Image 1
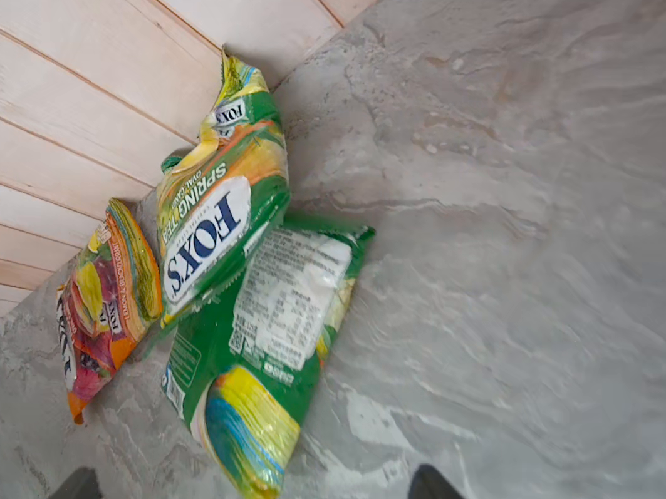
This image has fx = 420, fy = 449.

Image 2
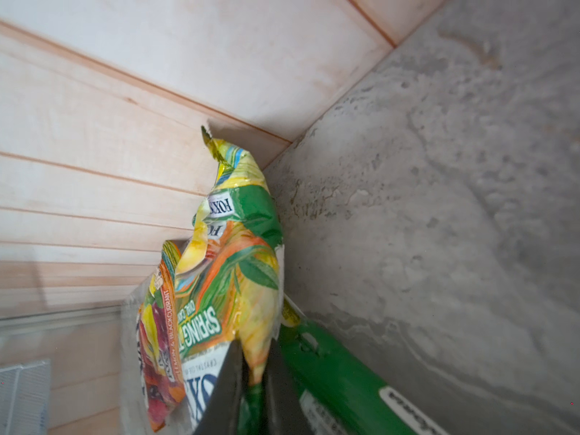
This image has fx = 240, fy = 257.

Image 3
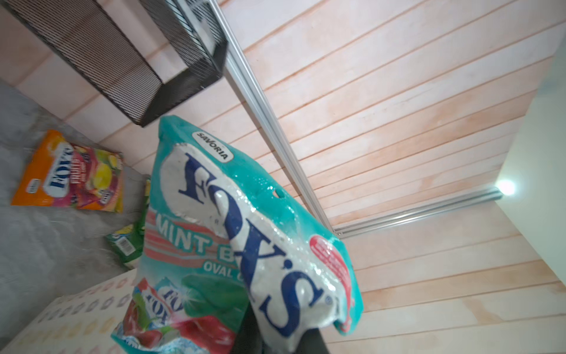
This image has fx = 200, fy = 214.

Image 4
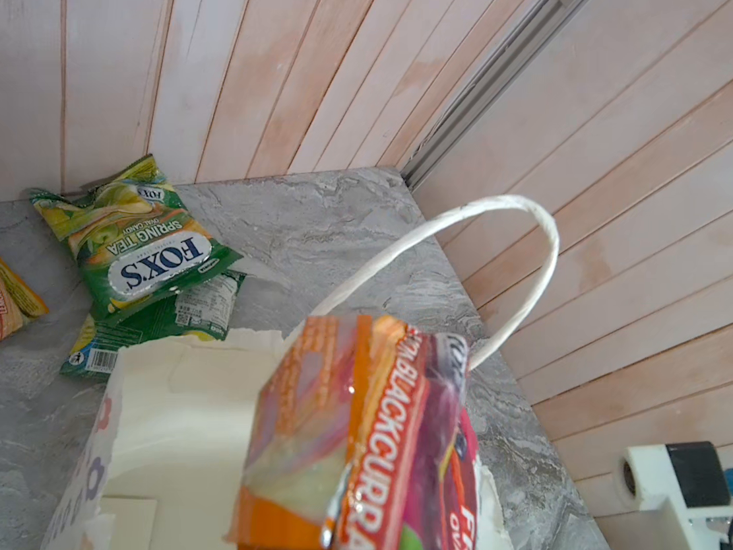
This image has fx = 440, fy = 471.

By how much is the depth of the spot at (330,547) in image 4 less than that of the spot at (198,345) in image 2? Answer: 3.7 centimeters
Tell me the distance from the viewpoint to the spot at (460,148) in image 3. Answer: approximately 55.9 centimeters
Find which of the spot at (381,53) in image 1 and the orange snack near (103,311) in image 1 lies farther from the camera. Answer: the orange snack near (103,311) in image 1
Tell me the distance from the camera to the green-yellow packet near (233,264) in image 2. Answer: approximately 9.3 centimeters
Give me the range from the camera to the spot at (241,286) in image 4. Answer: approximately 52.4 centimeters
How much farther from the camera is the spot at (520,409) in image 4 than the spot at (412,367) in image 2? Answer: 59.7 centimeters
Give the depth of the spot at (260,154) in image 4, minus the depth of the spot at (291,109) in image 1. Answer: 29.8 centimeters
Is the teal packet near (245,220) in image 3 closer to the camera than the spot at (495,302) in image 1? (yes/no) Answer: yes
